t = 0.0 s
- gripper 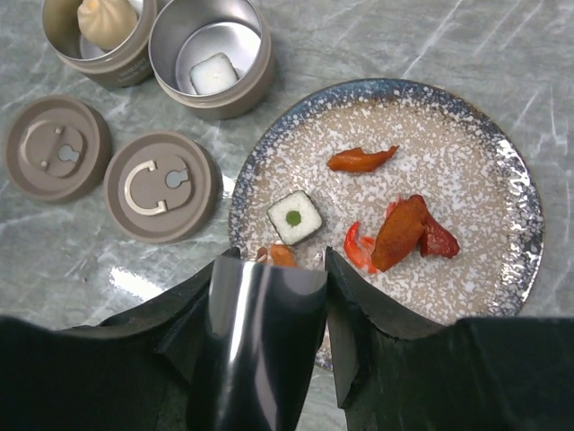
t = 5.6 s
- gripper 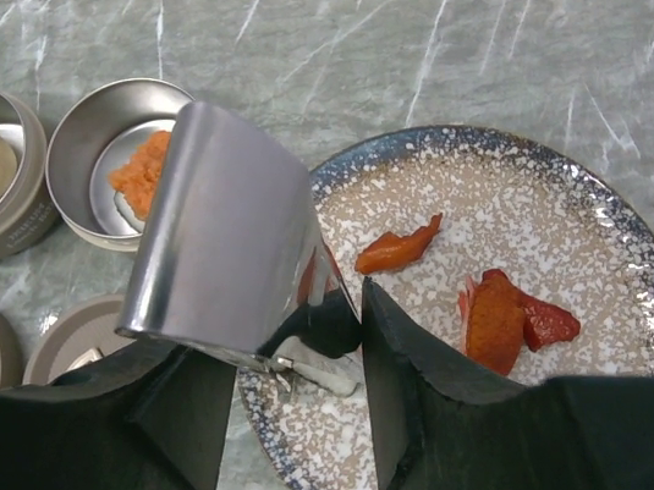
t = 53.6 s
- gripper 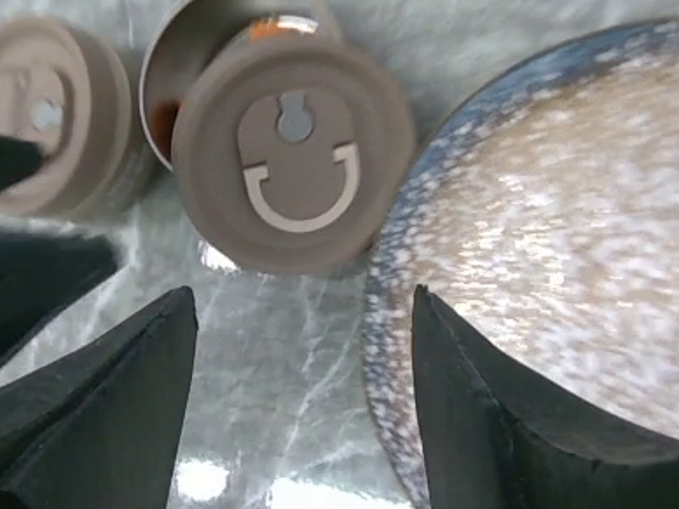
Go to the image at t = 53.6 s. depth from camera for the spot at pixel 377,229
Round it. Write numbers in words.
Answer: thirty-four centimetres
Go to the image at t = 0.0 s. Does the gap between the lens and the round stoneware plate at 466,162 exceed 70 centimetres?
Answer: no
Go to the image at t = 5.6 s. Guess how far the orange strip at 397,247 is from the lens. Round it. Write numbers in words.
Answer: thirty-one centimetres
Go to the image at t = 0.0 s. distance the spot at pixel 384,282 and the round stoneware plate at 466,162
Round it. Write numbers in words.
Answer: thirteen centimetres
